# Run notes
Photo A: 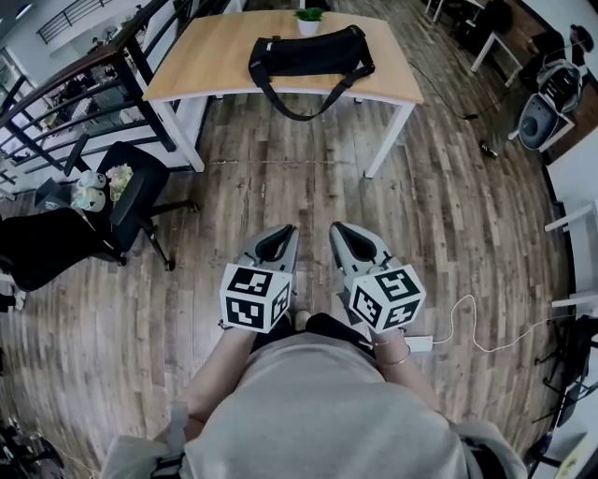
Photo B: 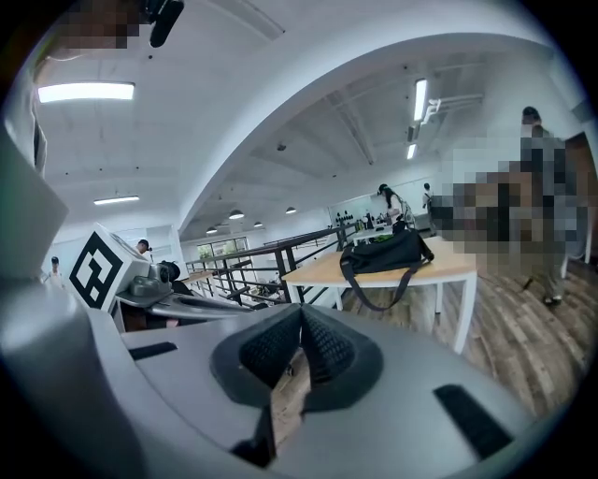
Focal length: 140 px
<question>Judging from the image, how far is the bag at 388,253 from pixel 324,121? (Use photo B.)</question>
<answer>about 360 cm</answer>
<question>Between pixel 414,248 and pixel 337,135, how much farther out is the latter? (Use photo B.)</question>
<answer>about 285 cm</answer>
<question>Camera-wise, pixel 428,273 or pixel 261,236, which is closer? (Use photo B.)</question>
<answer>pixel 428,273</answer>
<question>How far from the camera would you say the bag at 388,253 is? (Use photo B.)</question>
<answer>about 69 cm</answer>
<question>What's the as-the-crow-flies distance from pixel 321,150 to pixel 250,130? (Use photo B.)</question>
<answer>about 359 cm</answer>
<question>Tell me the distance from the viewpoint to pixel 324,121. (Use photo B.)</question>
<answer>about 287 cm</answer>
